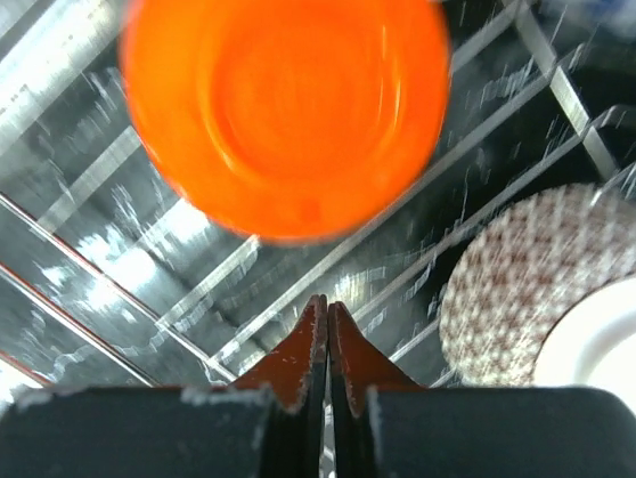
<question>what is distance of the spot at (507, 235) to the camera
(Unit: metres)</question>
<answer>around 0.184 m</answer>
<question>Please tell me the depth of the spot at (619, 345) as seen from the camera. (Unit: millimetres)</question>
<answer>around 155 mm</answer>
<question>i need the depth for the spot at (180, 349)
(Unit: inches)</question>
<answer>around 9.0 in</answer>
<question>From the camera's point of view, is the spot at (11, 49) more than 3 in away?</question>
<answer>yes</answer>
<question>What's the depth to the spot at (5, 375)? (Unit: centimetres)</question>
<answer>around 22.2 cm</answer>
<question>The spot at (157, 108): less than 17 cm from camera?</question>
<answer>yes</answer>
